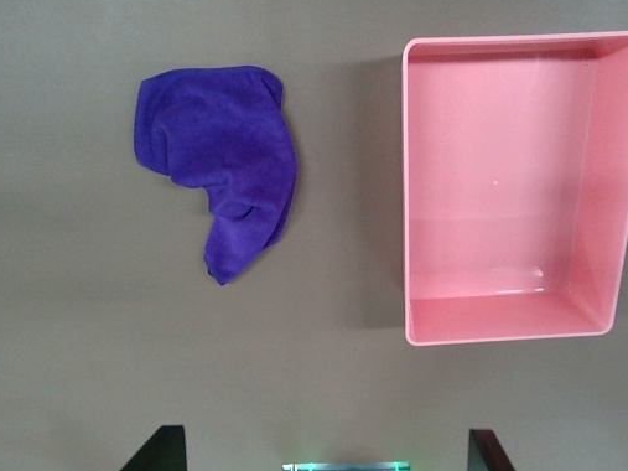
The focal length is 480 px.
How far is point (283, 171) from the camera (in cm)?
55.5
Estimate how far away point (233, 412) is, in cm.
70.2
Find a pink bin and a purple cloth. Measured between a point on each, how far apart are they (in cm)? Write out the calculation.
Pink bin: at (527, 125), depth ≈ 56.2 cm
Purple cloth: at (209, 125), depth ≈ 53.3 cm
Offset across the image ≈ 36.4 cm
Depth offset = 56.2 - 53.3 = 2.9 cm
Distance = √(offset across the image² + depth offset²) = √(36.4² + 2.9²) = 36.5 cm
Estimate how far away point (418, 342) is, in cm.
55.0
